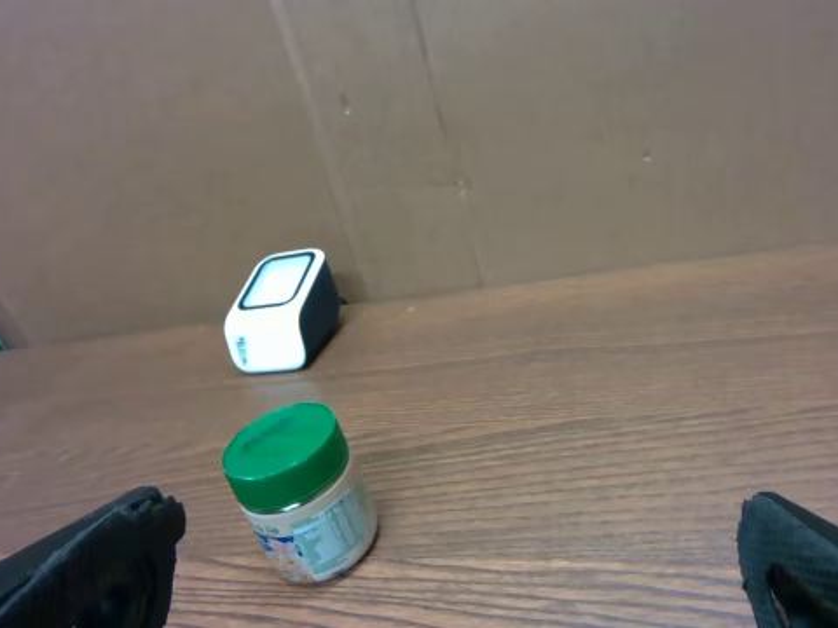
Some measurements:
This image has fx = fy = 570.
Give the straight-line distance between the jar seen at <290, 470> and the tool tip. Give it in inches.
8.7 inches
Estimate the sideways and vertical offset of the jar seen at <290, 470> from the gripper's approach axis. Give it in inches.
left: 3.7 inches and down: 4.9 inches
